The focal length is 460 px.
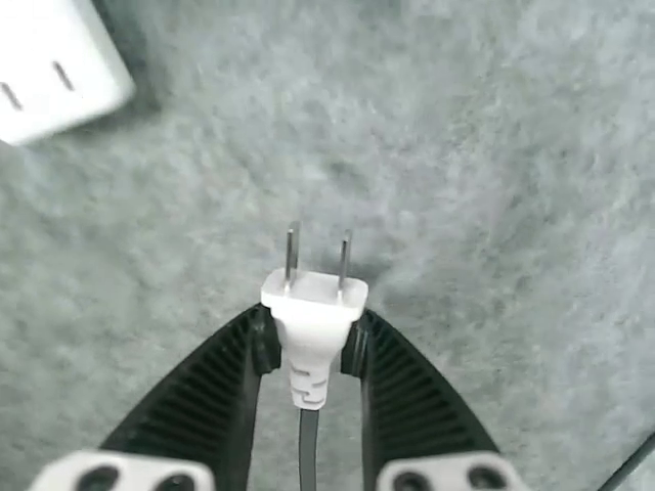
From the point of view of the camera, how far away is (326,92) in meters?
0.13

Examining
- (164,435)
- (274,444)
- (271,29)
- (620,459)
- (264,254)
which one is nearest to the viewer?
(164,435)

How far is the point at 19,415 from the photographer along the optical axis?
152 mm

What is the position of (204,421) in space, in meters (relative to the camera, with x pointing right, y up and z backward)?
(-0.024, -0.032, -0.085)

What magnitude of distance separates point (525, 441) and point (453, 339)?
70 mm

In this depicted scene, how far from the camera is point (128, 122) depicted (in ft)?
0.41

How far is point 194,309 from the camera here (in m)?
0.15

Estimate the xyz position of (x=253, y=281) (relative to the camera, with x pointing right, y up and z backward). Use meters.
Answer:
(-0.027, -0.012, -0.150)

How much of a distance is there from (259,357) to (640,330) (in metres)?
0.16

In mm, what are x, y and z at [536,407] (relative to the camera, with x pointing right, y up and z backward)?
(84, -68, -195)

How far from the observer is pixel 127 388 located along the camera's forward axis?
155 millimetres

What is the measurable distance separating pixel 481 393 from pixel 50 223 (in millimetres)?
163

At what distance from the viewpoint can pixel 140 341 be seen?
0.493 ft

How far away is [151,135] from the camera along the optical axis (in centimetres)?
12.8

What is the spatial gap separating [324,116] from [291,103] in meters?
0.01

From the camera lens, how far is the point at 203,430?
83 millimetres

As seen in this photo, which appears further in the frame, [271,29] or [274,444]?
[274,444]

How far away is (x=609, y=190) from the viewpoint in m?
0.16

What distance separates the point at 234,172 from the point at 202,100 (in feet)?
0.07

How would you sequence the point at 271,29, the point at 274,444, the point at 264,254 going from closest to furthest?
the point at 271,29
the point at 264,254
the point at 274,444

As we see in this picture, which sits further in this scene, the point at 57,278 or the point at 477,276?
the point at 477,276

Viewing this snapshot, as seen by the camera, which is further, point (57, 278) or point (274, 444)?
point (274, 444)

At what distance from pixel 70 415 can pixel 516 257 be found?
0.532 ft
